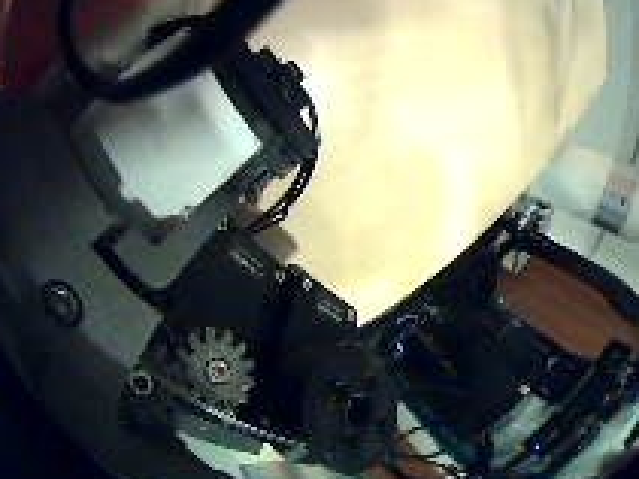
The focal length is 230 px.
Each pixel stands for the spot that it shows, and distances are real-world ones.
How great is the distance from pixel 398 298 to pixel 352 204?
0.353 feet

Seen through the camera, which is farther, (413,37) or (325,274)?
(325,274)

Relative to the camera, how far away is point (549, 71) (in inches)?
3.84

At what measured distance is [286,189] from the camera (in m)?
0.09

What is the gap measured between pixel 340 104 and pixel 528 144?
0.19m

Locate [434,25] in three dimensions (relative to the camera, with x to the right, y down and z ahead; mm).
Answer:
(49, -88, 60)

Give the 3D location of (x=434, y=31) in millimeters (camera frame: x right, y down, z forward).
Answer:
(49, -86, 62)

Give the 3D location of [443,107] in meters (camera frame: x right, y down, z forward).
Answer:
(0.062, -0.061, 0.089)

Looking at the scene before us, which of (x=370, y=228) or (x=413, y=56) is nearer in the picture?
(x=413, y=56)

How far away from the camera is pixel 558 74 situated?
0.10 metres

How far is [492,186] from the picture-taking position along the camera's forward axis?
147 mm

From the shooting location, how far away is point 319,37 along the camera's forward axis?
0.187ft

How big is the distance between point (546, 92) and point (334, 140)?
8.44 inches

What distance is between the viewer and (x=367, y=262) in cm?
13.8

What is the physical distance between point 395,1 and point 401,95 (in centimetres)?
4.1

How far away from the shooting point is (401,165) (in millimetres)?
102

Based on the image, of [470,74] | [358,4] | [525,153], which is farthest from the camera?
[525,153]

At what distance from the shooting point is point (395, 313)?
1.020ft

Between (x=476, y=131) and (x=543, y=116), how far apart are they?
120 mm

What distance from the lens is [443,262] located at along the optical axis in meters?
0.18

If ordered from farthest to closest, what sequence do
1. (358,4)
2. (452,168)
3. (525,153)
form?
(525,153)
(452,168)
(358,4)

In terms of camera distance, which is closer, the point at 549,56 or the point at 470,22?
the point at 470,22

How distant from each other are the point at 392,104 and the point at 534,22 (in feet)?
0.51
